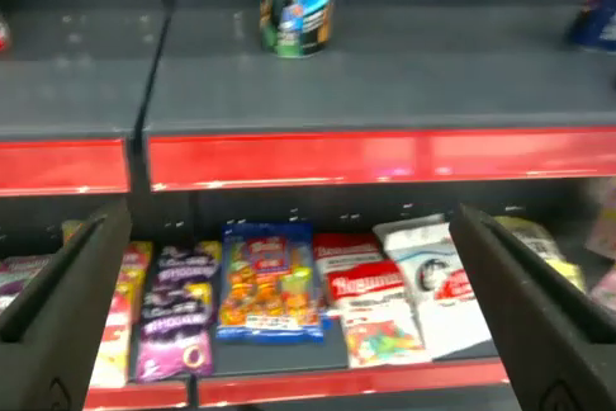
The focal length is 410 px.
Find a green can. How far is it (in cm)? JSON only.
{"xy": [294, 19], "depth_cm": 38.2}
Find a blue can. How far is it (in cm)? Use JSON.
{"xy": [605, 26], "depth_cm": 41.9}
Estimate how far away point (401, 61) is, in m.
0.404
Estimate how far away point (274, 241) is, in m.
0.734
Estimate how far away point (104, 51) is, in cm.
41.8
